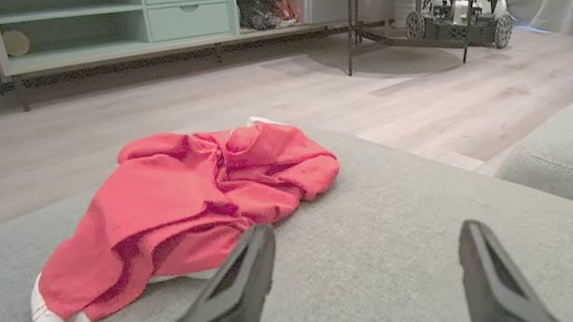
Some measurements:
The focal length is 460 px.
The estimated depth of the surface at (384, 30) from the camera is 311.5 centimeters.
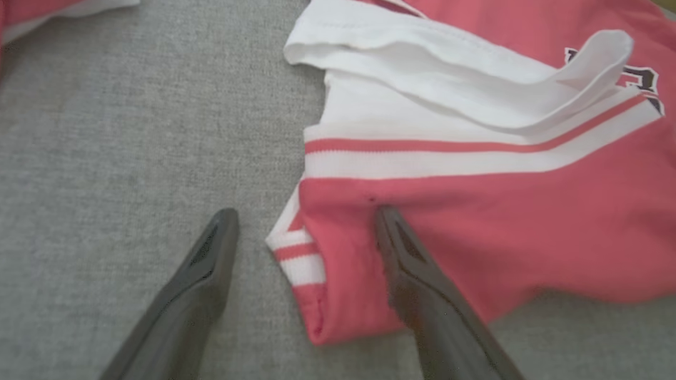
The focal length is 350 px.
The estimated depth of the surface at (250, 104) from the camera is 11.7 centimeters.
